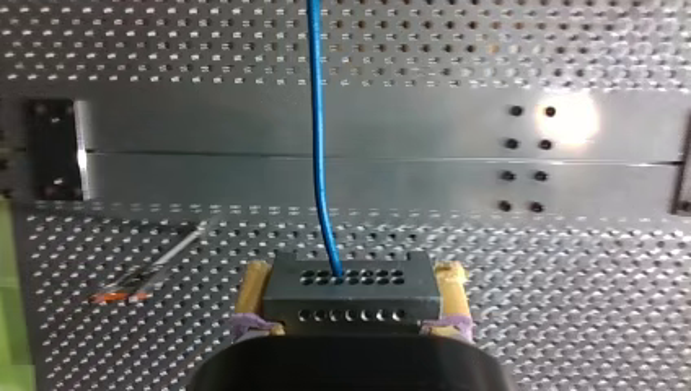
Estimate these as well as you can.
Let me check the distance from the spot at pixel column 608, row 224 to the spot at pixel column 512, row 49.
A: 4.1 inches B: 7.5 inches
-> B: 7.5 inches
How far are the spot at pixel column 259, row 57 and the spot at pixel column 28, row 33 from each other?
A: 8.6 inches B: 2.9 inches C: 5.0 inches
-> A: 8.6 inches
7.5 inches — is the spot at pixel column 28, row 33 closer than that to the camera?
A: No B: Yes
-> A: No
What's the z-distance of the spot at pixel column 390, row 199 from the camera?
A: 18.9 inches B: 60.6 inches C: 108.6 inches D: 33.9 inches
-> A: 18.9 inches
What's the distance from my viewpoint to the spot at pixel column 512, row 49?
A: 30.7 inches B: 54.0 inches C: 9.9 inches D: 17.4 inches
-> D: 17.4 inches
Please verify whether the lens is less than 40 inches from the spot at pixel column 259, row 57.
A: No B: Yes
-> B: Yes
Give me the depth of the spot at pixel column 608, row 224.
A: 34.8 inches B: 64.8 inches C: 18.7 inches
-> C: 18.7 inches
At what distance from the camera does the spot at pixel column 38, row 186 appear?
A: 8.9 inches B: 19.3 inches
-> B: 19.3 inches
